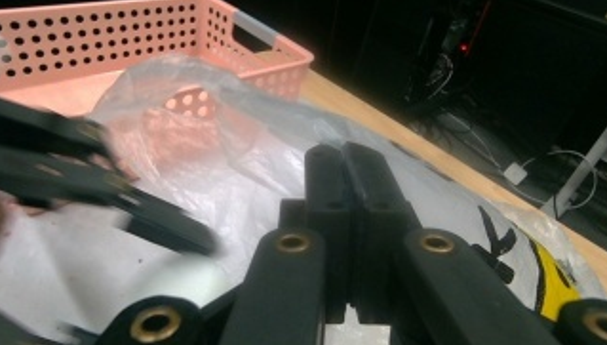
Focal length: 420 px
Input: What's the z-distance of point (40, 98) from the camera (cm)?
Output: 42.5 centimeters
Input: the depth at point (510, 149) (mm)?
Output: 1750 millimeters
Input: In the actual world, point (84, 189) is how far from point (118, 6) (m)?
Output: 0.382 meters
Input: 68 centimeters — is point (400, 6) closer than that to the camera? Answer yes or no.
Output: no
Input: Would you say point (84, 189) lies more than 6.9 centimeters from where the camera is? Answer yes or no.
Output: yes
